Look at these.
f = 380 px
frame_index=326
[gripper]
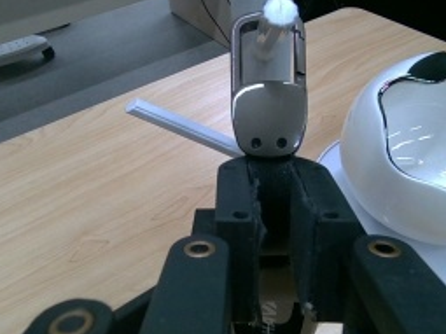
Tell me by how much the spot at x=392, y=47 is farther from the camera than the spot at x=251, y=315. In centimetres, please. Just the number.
40.7
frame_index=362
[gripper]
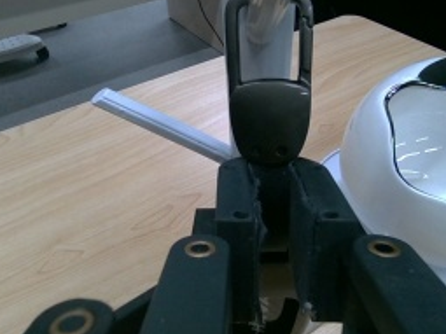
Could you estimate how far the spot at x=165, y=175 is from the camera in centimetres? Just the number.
33.2
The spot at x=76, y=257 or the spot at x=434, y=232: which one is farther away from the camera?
spot at x=76, y=257
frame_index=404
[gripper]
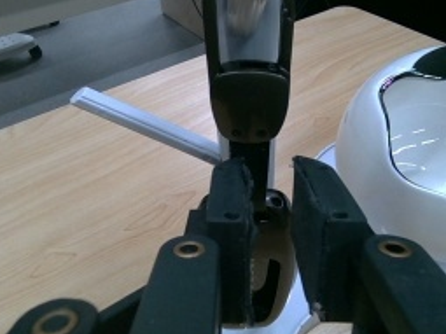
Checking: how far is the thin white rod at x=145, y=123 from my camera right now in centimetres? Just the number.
12.8
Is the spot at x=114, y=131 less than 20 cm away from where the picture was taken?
No.
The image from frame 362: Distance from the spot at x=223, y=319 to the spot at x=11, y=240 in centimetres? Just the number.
28.3
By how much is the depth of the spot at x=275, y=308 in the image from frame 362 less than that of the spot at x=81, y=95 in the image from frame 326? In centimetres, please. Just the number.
146.4
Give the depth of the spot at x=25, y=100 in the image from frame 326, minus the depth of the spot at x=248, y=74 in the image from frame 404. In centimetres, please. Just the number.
149.2
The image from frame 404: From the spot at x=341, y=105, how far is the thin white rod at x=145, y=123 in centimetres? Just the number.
30.0
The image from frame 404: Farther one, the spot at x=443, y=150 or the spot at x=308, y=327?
spot at x=443, y=150
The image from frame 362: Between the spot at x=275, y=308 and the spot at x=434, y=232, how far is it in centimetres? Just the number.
13.1
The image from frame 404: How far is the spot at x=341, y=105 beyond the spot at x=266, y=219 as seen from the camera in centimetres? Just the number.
27.2
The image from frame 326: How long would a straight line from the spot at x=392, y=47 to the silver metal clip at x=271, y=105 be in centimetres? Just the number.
46.2
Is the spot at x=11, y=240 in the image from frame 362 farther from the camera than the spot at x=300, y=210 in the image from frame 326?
Yes.
